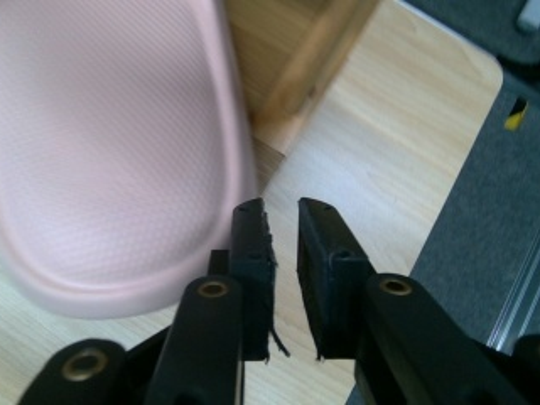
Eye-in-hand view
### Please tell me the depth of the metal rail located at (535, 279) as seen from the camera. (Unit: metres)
1.027

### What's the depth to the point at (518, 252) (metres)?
1.035

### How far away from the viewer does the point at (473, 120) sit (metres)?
0.375

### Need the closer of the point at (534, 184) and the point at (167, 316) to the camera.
point at (167, 316)

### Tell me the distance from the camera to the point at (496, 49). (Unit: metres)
1.144

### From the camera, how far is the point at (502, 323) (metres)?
0.995

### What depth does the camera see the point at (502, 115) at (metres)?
1.106

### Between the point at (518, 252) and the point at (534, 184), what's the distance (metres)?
0.204

